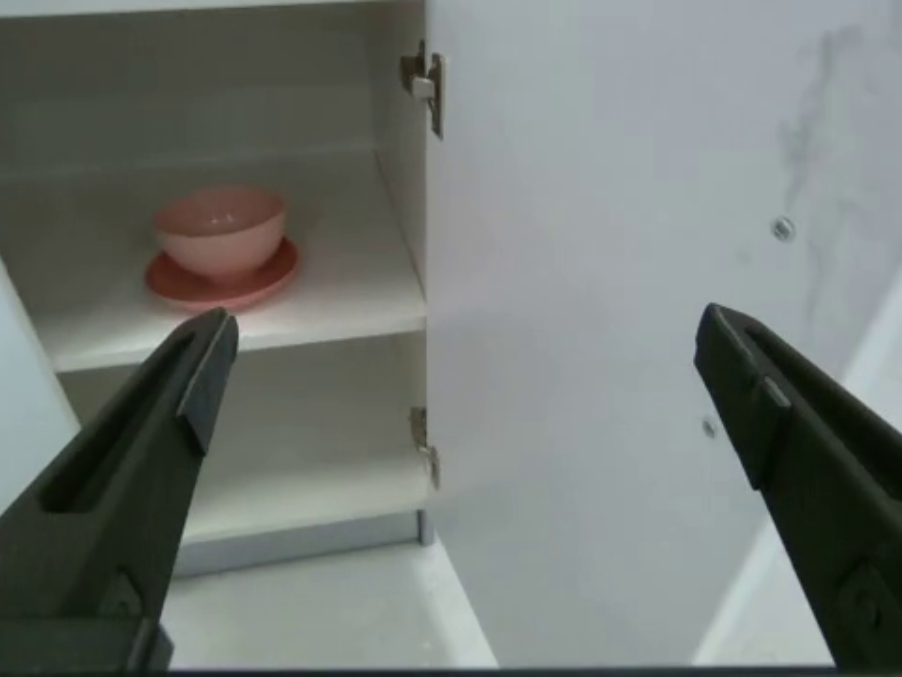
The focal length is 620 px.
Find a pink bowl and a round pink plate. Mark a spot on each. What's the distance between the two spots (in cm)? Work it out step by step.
Pink bowl: at (237, 247), depth ~ 61.2 cm
Round pink plate: at (200, 294), depth ~ 61.9 cm
Difference across the image ~ 6.2 cm
Depth difference = 61.9 - 61.2 = 0.7 cm
Straight-line distance = sqrt(difference across the image**2 + depth difference**2) = sqrt(6.2**2 + 0.7**2) = 6.2 cm
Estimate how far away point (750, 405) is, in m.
0.105
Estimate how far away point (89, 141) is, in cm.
83.8
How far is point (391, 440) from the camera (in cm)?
82.6
